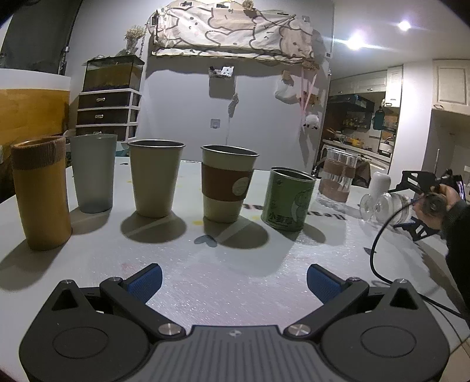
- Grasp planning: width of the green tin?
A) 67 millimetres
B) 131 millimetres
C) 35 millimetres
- A) 67 millimetres
